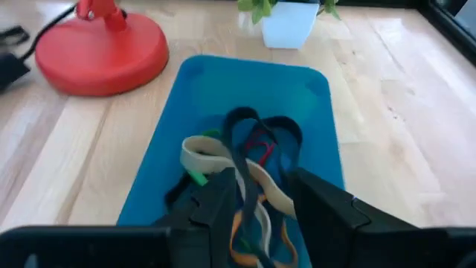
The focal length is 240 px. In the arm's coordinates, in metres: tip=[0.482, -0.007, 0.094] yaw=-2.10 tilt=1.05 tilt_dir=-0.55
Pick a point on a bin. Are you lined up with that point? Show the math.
Bin: at (265, 201)
Where the gripper would land if lowered straight down: (251, 224)
Error right in the picture ≈ 0.012 m
Error up in the picture ≈ 0.023 m
Picture right, in the arm's axes = (cos(yaw), sin(yaw)) = (cos(-2.10), sin(-2.10)) = (-0.505, -0.863)
Picture up, in the arm's axes = (-sin(yaw), cos(yaw)) = (0.863, -0.505)
Move = error right · picture right + error up · picture up = 0.012 · (-0.505, -0.863) + 0.023 · (0.863, -0.505) = (0.014, -0.022) m
Goal = tip + move = (0.482, -0.007) + (0.014, -0.022) = (0.496, -0.029) m
Distance to move = √(0.014² + (-0.022)²) = 0.026 m
Lined up (within 0.02 m)? 0.026 ≥ 0.02, so no
